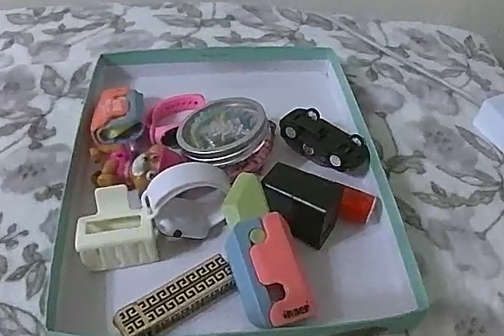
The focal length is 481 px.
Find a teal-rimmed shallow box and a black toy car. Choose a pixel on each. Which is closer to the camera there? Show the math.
Teal-rimmed shallow box: at (65, 238), depth: about 31.5 cm
Black toy car: at (323, 137), depth: about 37.5 cm
Comparison: 31.5 < 37.5
Closer: teal-rimmed shallow box
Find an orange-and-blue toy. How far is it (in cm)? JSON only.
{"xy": [276, 278], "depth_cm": 28.7}
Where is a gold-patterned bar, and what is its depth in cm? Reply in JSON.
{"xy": [176, 296], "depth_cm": 28.7}
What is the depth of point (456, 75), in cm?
50.6
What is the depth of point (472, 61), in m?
0.532
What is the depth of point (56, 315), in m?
0.283
